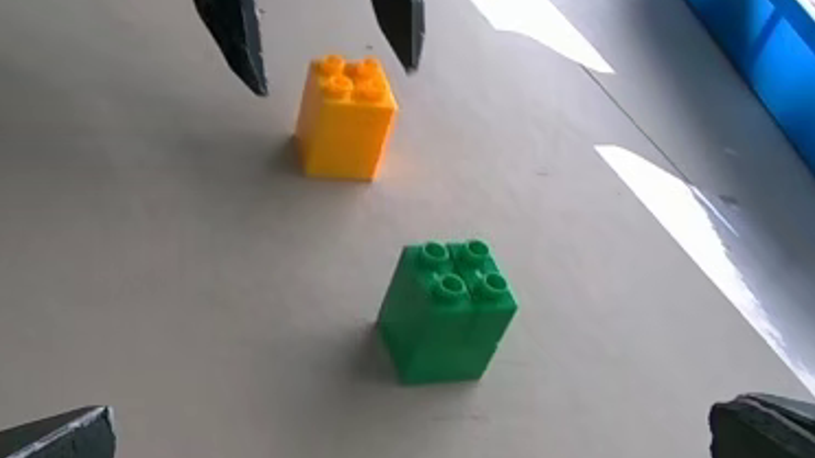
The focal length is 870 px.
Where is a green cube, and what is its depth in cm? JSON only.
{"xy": [450, 303], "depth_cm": 26.4}
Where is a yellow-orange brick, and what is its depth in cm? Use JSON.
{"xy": [347, 104], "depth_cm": 33.2}
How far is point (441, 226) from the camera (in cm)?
34.8
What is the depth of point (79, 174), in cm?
31.9
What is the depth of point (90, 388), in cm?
26.1
